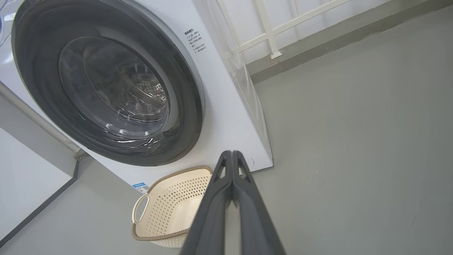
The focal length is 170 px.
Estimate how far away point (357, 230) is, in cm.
36.2
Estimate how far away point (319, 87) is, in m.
0.819
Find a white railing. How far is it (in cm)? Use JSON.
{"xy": [271, 32], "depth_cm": 107.5}
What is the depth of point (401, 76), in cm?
62.6
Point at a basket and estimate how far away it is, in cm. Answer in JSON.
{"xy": [175, 193], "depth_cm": 65.7}
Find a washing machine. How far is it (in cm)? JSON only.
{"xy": [125, 68], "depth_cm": 43.7}
